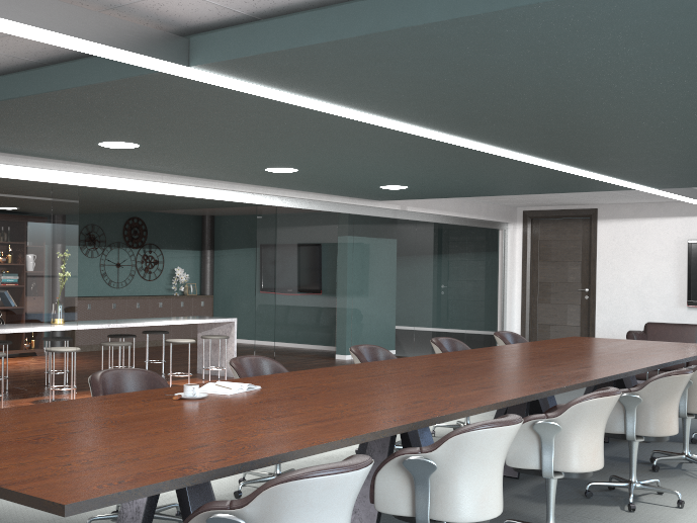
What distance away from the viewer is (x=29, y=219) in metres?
6.25

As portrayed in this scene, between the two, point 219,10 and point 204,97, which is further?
point 204,97

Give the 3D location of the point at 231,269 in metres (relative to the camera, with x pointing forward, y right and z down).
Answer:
(15.66, -2.06, 0.14)

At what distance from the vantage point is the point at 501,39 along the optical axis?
9.78 feet

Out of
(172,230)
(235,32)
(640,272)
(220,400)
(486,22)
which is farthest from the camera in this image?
(172,230)

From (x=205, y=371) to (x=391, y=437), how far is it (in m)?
6.64

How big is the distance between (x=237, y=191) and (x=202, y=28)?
458 cm

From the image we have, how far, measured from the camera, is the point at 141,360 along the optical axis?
12.2 m

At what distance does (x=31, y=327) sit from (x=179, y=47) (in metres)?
3.57

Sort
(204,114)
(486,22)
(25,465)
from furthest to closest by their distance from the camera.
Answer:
(204,114) → (486,22) → (25,465)

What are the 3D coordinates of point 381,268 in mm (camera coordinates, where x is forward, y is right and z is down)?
(9970, 366, 80)

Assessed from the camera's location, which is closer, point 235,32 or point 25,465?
point 25,465

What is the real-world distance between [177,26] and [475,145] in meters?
2.36

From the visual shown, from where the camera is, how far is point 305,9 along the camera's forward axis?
3190 millimetres

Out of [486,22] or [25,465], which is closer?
[25,465]

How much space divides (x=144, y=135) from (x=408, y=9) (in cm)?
264

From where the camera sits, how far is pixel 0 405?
6.05 metres

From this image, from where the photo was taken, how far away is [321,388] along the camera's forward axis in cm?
426

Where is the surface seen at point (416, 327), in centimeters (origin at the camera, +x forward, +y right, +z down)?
(1058, 79, 77)

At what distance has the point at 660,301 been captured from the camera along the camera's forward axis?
11456mm

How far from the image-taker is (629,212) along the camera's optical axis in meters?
11.7

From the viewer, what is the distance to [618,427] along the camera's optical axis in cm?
499

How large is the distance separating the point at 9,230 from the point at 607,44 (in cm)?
447
